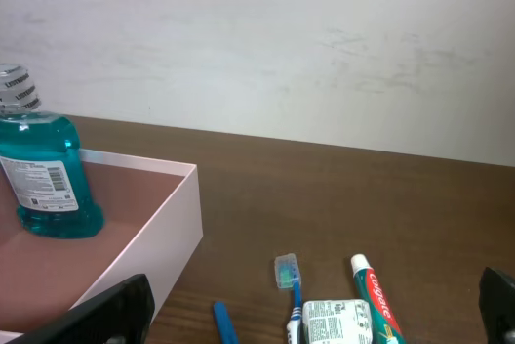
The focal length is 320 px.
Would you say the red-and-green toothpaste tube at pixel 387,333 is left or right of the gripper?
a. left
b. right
b
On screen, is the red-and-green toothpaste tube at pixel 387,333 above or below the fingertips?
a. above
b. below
b
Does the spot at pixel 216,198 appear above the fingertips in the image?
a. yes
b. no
a
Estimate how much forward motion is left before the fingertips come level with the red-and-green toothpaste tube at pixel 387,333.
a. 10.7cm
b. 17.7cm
a
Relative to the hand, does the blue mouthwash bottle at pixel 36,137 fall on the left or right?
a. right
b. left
b
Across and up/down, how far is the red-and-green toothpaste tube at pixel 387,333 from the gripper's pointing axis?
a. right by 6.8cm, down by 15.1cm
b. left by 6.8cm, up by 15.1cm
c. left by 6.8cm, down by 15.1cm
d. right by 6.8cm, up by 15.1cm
a
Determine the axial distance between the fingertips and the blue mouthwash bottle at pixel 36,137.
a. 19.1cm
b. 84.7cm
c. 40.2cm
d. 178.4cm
a
